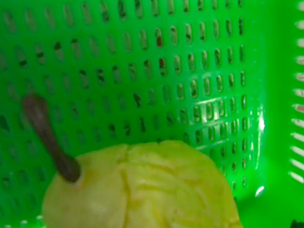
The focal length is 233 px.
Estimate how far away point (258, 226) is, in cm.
13.9
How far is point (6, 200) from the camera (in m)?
0.101
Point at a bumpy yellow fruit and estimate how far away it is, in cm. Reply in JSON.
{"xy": [149, 227], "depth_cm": 6.3}
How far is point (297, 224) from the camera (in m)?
0.092
